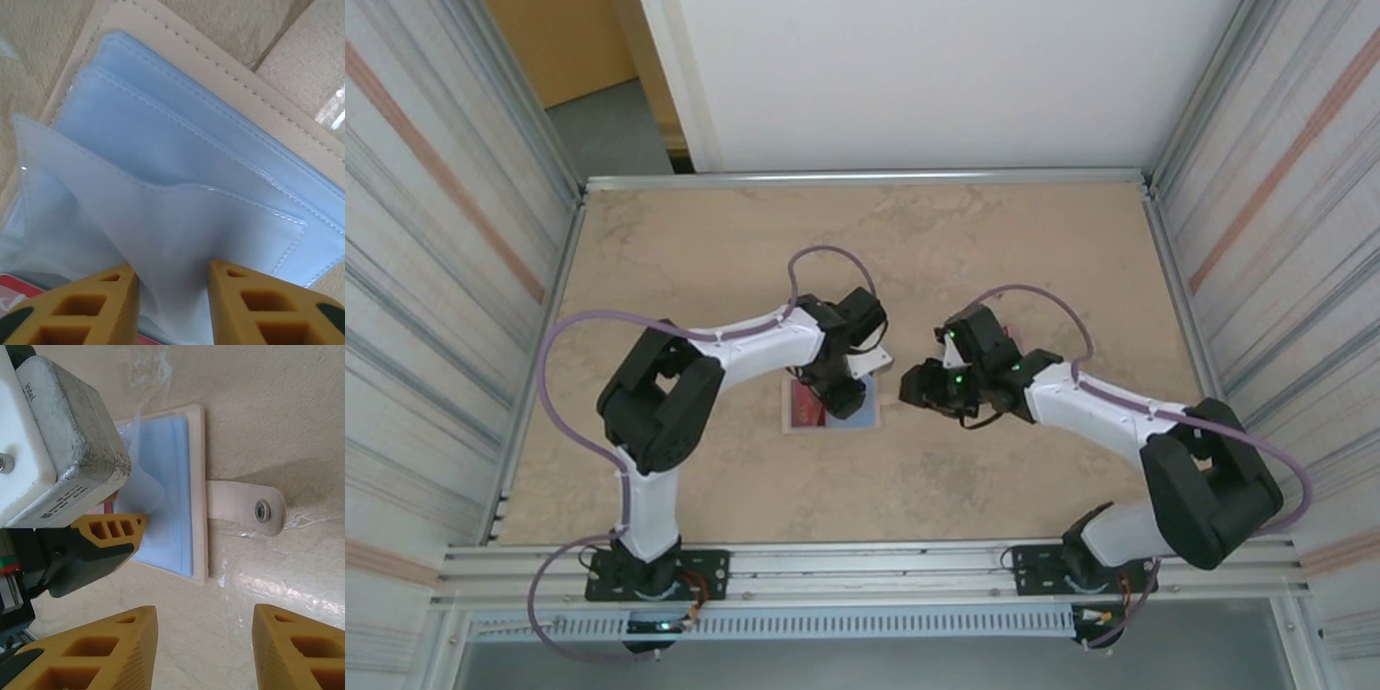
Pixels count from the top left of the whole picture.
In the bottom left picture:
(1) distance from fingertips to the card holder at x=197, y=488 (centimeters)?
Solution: 8.6
